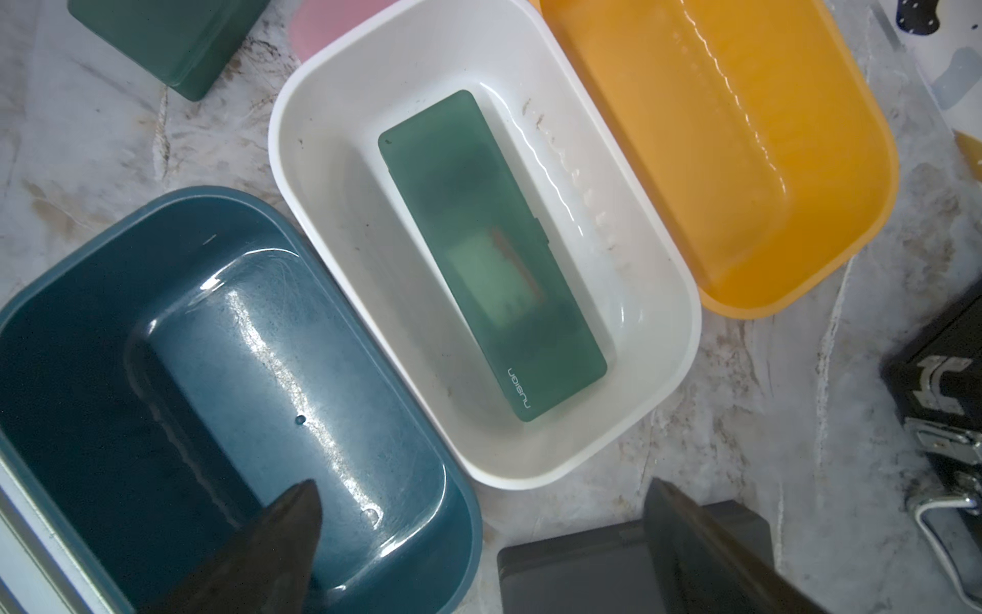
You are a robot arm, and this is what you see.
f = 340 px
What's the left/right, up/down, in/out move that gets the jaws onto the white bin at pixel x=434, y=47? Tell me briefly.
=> Head 0.031 m left, 0.124 m up and 0.186 m forward.
